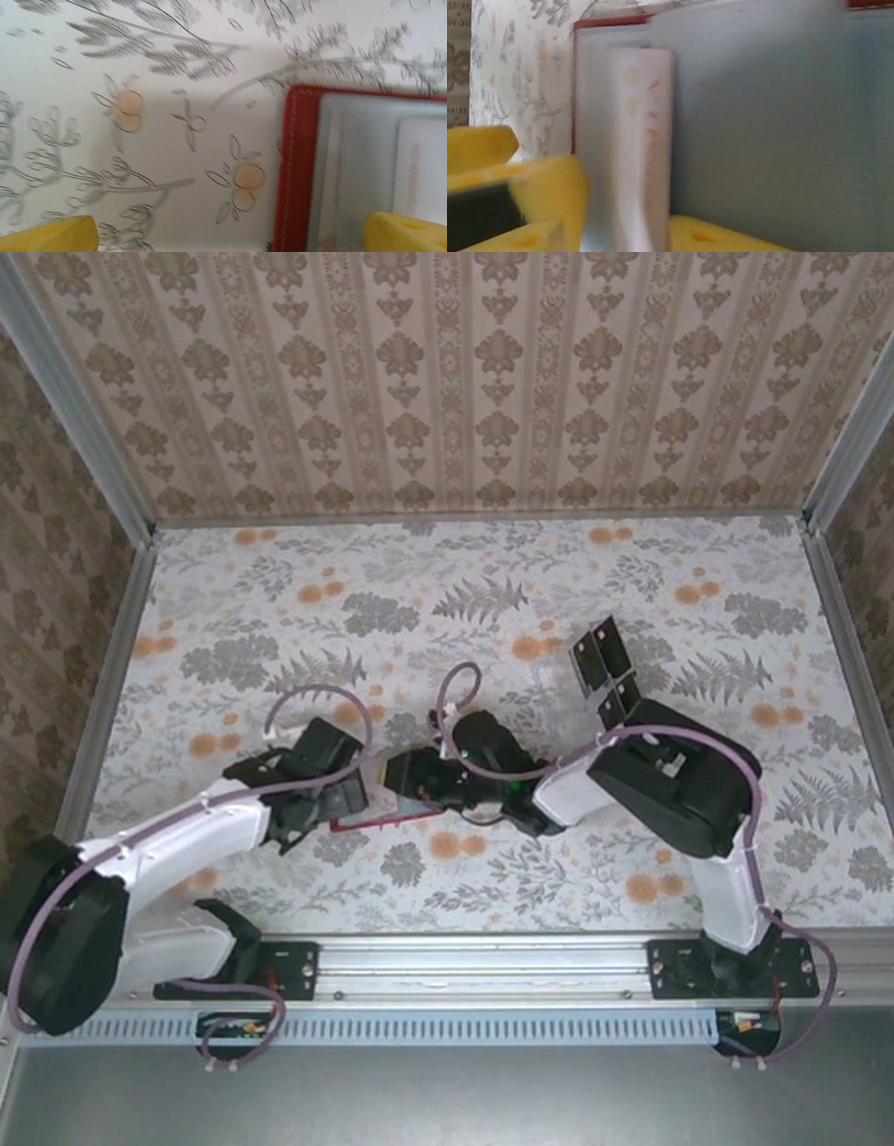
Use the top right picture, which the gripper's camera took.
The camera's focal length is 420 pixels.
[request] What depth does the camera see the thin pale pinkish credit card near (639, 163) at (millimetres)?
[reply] 97 millimeters
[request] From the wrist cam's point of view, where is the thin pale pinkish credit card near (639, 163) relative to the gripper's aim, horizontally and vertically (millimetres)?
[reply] right 6 millimeters; up 13 millimeters
